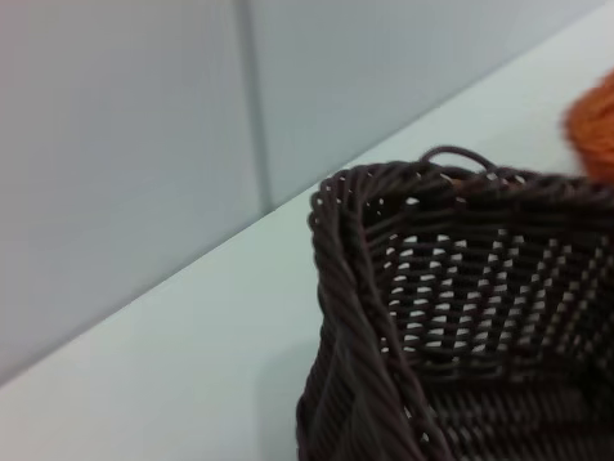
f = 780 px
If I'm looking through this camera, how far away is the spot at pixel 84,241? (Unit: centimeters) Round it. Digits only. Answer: 43
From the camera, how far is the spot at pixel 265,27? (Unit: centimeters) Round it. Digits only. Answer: 44
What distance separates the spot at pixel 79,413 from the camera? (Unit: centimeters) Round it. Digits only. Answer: 43
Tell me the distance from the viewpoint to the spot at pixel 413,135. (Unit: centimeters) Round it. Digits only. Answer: 59
